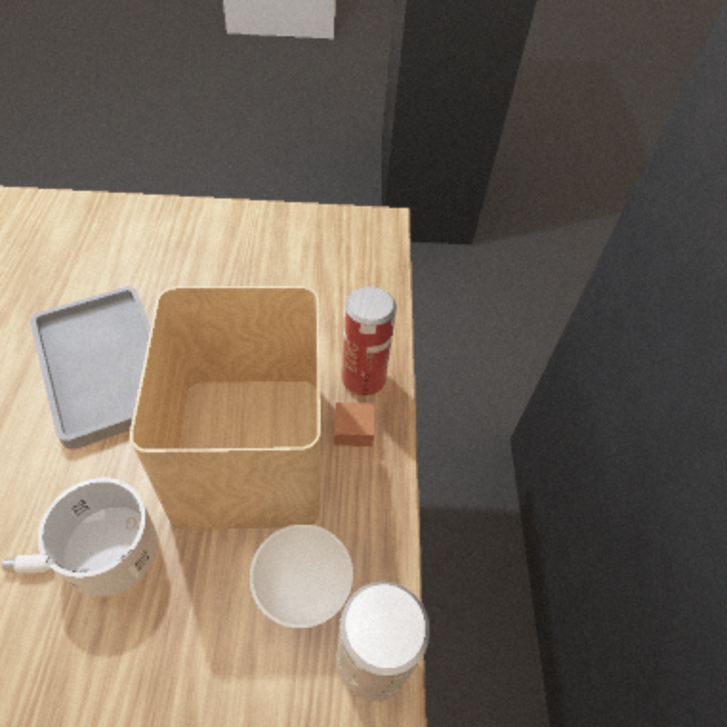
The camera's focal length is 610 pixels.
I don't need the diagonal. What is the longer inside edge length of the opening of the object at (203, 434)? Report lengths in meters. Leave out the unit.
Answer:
0.178
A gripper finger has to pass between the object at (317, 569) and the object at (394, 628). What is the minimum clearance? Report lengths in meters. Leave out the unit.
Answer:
0.015
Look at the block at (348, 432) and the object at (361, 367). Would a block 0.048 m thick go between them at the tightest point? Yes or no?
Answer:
No
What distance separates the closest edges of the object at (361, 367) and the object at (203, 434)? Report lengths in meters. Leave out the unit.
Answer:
0.030
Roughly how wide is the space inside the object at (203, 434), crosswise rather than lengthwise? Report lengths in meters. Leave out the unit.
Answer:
0.150
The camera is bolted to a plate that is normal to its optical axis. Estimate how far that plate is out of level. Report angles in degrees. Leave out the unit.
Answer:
37
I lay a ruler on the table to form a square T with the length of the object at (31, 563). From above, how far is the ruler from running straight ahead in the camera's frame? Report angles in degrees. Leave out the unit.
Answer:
4
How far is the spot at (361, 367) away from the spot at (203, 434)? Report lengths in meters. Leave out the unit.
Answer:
0.191
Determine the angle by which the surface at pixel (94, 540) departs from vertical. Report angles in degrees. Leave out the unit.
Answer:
90
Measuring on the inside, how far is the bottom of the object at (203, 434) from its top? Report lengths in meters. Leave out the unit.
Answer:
0.158
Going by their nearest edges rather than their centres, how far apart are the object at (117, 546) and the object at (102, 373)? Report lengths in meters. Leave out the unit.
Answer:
0.080
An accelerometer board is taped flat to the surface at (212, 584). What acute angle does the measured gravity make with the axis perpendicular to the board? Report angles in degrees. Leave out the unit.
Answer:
0
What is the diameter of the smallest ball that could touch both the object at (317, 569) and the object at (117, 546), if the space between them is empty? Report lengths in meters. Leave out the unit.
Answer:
0.097
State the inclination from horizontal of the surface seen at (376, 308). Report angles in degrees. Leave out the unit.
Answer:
1
